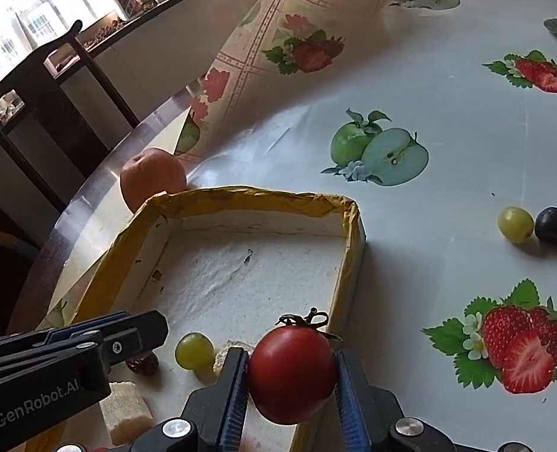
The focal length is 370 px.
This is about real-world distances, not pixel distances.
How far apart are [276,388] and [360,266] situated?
6.17 inches

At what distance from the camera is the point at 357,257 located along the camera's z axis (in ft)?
0.766

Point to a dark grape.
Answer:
(553, 226)

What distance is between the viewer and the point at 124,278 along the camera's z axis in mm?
287

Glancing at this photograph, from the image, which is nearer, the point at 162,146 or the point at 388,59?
the point at 388,59

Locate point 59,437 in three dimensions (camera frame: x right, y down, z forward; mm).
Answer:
(-171, 156, 209)

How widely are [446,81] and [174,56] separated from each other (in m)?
1.152

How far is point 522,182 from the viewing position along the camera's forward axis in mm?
236

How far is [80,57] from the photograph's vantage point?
3.134 feet

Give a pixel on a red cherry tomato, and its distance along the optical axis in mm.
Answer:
(292, 377), 103 mm

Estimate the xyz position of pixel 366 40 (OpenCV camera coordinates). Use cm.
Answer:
(9.9, -21.9, 38.0)

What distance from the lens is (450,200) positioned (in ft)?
0.834

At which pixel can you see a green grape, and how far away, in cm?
(193,351), 22.6 cm

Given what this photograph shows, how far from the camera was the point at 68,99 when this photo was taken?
0.962 meters

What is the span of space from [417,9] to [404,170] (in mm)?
251

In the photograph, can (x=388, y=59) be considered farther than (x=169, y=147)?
No

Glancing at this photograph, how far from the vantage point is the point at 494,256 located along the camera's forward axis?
0.215m

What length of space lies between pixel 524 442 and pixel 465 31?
394 millimetres

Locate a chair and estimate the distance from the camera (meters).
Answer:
[41,93], 0.902 meters

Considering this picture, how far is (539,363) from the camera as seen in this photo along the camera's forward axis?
16.0 cm

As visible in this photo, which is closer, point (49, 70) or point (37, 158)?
point (49, 70)
